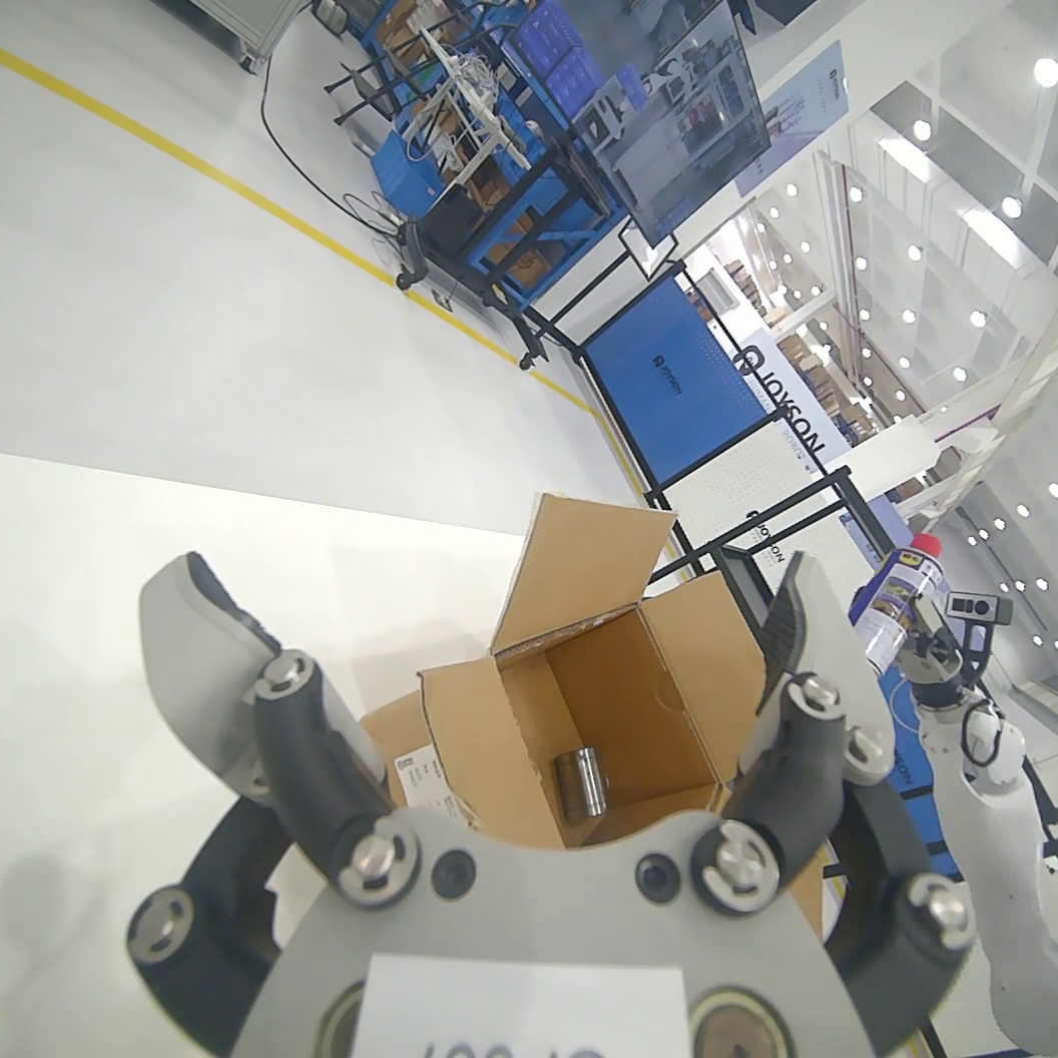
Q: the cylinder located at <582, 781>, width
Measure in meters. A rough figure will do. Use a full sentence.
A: The real width of the cylinder located at <582, 781> is roughly 0.06 m.
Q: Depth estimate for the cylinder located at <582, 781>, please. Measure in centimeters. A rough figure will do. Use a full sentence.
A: The range from the camera to the cylinder located at <582, 781> is 54 cm.
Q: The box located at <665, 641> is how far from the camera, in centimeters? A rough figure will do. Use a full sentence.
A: Along the camera's viewing axis, the box located at <665, 641> is 59 cm out.
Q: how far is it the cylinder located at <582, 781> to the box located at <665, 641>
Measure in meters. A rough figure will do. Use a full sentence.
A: Going straight from the cylinder located at <582, 781> to the box located at <665, 641> covers 0.19 m.
